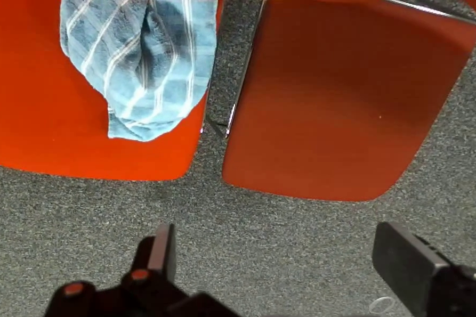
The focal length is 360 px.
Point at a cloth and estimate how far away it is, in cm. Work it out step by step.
Location: (142, 74)
Endpoints: (78, 71), (211, 71)
Apparent size = 211 - 78 = 133 px
Physical size ≈ 22.7 cm
Depth = focal length * physical size / apparent size = 360 * 22.7 / 133 = 61.4 cm
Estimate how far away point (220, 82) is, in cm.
113.0
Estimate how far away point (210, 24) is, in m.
0.614
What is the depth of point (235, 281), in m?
1.663
